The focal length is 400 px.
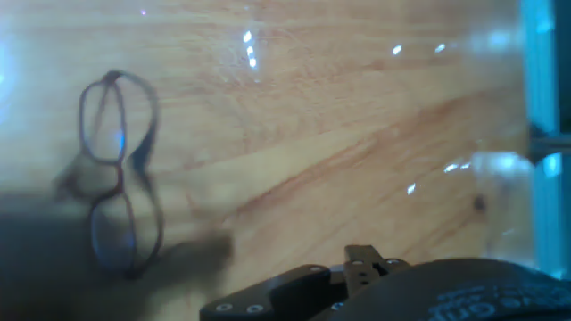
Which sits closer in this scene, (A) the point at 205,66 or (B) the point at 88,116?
(B) the point at 88,116

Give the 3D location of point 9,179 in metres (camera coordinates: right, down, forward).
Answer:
(-0.152, 0.009, 0.218)

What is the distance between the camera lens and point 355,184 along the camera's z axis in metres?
0.342

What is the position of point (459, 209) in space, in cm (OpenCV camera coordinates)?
(17.1, 4.8, 41.1)

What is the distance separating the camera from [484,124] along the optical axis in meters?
0.427

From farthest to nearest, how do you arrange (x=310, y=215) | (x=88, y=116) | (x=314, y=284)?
(x=310, y=215) → (x=88, y=116) → (x=314, y=284)

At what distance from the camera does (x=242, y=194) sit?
0.946 ft

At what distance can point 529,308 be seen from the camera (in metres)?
0.078

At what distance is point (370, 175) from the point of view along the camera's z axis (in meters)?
0.349

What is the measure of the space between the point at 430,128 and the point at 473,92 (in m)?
0.074

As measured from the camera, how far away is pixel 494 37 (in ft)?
1.416

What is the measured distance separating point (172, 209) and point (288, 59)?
13.7cm

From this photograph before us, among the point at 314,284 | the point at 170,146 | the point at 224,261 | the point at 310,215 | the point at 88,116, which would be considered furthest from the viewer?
the point at 310,215

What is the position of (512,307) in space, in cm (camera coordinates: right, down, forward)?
(4.2, 2.8, 7.7)

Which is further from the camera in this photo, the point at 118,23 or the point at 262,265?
the point at 262,265

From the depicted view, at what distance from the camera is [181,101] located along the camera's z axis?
26.3 centimetres

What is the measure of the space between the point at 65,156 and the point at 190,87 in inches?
3.34

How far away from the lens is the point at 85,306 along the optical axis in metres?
0.241

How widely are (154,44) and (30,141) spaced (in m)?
0.090

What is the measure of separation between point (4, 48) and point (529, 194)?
51.4 cm

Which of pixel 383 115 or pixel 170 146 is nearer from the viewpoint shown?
pixel 170 146

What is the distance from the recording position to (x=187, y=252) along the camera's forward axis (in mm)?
270

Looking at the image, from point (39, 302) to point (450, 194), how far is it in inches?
13.81
